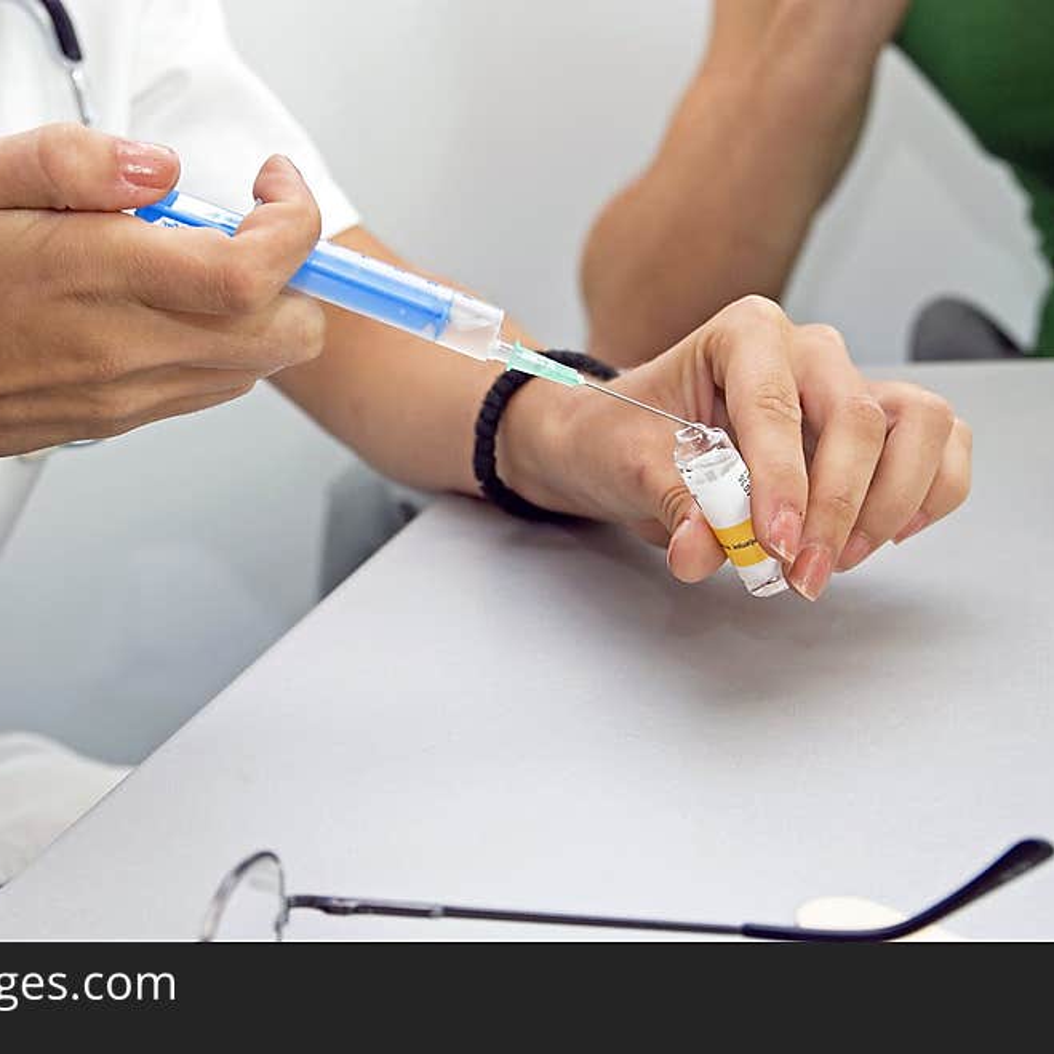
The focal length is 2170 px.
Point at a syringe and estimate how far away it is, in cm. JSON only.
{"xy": [394, 301], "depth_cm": 40.7}
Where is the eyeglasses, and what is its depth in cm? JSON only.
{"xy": [271, 902], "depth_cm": 37.2}
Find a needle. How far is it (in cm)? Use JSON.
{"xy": [642, 405], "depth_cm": 45.7}
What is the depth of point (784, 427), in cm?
42.8
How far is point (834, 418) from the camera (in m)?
0.437
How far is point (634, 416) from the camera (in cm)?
47.0
